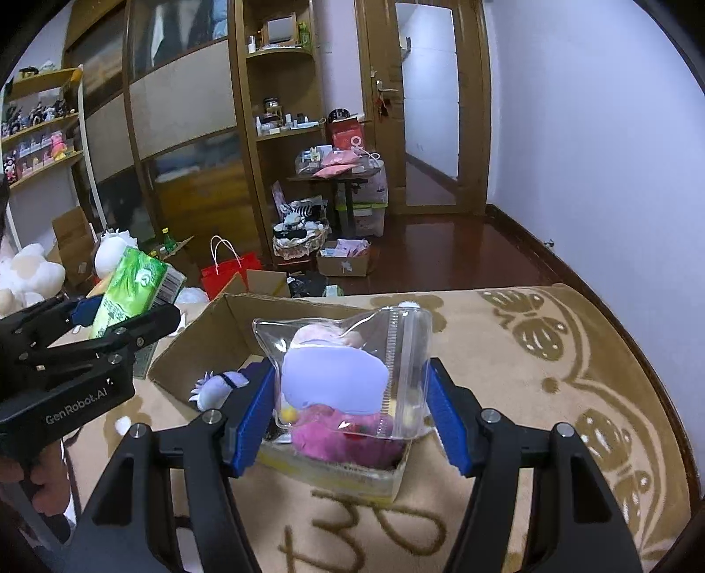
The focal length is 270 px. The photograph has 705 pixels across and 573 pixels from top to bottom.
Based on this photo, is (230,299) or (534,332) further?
(534,332)

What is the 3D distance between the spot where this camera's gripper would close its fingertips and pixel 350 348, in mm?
22

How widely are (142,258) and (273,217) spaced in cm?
127.9

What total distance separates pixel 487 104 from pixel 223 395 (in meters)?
2.139

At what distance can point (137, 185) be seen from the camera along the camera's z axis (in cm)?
118.3

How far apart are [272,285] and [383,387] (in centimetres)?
83.3

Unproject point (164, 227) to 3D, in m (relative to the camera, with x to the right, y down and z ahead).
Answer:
(-1.118, -0.389, 1.310)

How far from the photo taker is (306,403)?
110 millimetres

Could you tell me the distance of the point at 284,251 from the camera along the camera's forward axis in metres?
1.247

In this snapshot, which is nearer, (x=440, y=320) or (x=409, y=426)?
(x=409, y=426)

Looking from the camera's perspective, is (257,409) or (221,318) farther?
(221,318)

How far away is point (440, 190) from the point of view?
1859 mm

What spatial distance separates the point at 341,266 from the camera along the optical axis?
1257mm

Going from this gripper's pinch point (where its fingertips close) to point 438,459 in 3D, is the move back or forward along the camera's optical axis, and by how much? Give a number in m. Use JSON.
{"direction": "forward", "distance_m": 0.093}

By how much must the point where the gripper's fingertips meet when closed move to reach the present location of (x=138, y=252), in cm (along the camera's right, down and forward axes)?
(-13.9, -6.3, 0.6)

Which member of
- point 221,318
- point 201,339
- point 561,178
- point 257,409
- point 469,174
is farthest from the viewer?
point 469,174

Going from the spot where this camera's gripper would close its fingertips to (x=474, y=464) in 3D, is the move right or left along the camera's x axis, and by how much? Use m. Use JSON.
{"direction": "right", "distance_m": 0.033}

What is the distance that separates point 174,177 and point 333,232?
981mm

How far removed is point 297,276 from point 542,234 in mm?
1393

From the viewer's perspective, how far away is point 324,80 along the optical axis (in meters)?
1.328

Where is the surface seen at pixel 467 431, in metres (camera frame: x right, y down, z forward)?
(0.035, 0.042, 0.070)

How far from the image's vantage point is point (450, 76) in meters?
1.331

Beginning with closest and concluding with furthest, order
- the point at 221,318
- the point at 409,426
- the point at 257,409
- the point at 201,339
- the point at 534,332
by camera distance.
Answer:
the point at 257,409, the point at 409,426, the point at 201,339, the point at 221,318, the point at 534,332

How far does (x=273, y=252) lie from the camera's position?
1.349 meters

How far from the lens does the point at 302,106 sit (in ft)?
3.840

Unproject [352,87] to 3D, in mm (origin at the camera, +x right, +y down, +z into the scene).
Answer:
(3, -1301, 1368)

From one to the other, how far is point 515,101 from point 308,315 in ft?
6.235
